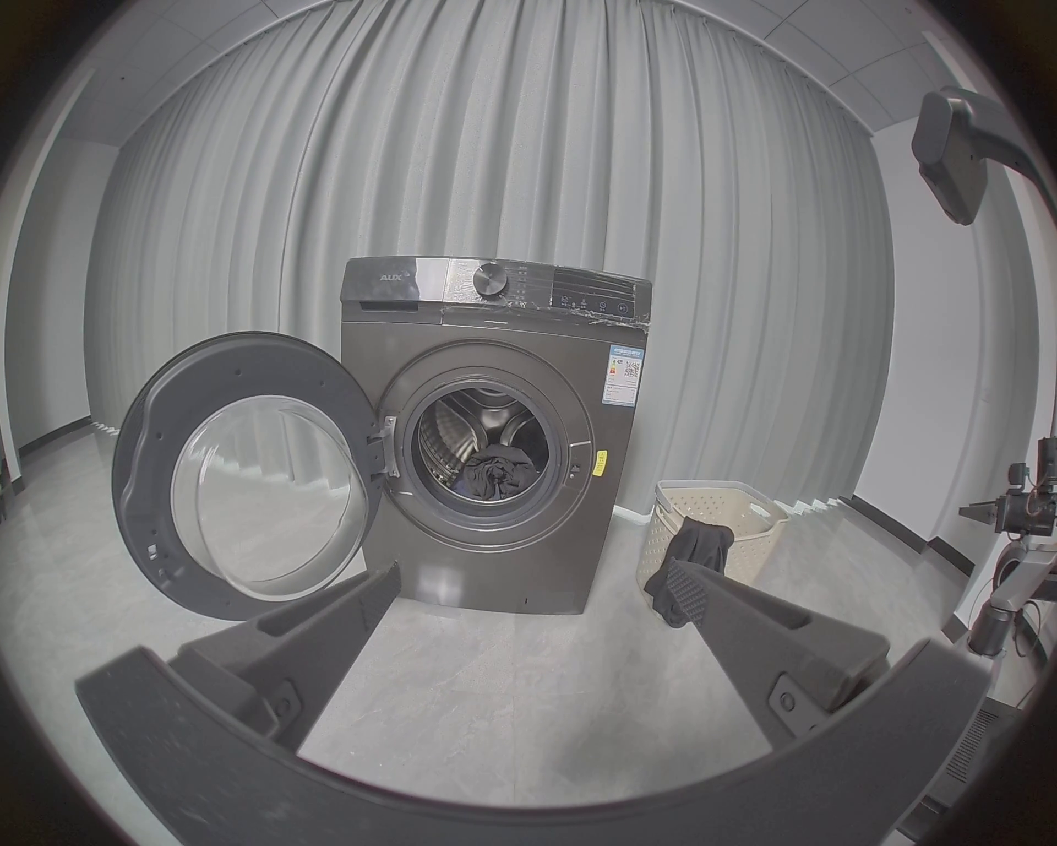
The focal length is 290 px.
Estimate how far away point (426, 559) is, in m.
0.64
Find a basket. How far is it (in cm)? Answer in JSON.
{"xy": [754, 518], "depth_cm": 75.7}
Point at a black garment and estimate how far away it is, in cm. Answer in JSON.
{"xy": [501, 471], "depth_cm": 71.5}
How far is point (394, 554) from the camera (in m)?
0.64
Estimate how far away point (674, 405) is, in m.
1.09
